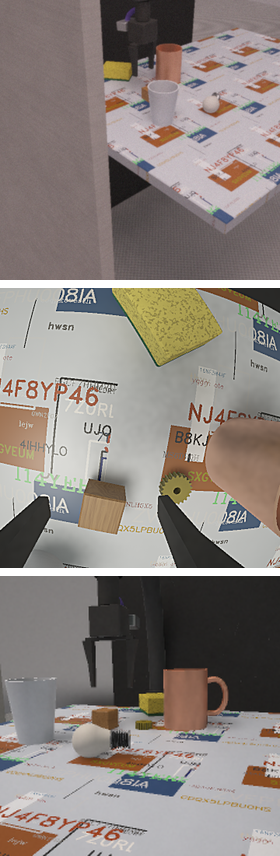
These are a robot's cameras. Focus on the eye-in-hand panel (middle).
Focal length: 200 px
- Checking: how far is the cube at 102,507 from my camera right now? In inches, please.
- Approx. 6.0 in
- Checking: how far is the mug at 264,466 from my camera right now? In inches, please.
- Approx. 4.3 in
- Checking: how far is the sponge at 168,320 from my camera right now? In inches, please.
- Approx. 5.4 in
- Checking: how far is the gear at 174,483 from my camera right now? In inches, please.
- Approx. 7.2 in
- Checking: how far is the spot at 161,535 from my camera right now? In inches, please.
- Approx. 8.0 in
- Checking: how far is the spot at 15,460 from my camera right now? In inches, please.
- Approx. 6.8 in
